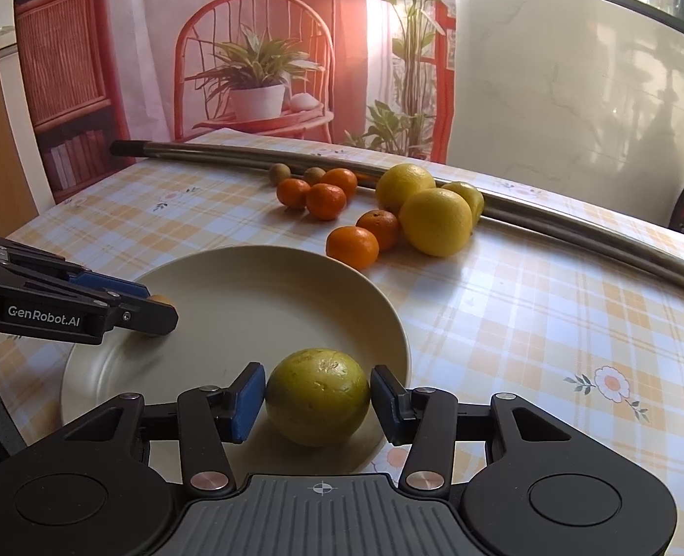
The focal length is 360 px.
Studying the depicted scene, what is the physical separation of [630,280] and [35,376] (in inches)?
20.13

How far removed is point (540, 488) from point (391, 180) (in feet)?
0.984

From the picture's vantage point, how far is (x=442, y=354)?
219 mm

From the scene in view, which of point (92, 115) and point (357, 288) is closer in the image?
point (357, 288)

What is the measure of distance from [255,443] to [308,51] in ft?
2.968

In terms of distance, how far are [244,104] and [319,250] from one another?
25.37 inches

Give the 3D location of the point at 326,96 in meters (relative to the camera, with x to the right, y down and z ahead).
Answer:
(-0.034, -0.482, 0.890)

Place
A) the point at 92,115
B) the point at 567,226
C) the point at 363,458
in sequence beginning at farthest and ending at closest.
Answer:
the point at 92,115
the point at 567,226
the point at 363,458

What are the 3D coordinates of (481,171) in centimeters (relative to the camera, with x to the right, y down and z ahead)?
(55.8, -42.3, 134.4)

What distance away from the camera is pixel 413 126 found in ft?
3.601

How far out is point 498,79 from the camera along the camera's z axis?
3.682ft

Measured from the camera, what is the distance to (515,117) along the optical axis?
3.849ft

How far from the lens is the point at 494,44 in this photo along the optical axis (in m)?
1.054

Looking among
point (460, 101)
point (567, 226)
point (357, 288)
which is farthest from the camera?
point (460, 101)

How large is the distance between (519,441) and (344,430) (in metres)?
0.076

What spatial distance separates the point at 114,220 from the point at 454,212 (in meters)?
0.364

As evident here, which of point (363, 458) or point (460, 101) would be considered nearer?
point (363, 458)

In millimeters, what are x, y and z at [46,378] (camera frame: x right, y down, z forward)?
(-203, 69, 186)

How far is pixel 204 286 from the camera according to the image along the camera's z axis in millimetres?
255

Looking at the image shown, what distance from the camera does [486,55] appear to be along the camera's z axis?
42.85 inches

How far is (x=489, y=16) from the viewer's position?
0.997 meters

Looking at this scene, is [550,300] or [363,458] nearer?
[363,458]

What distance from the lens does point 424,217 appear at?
282 millimetres
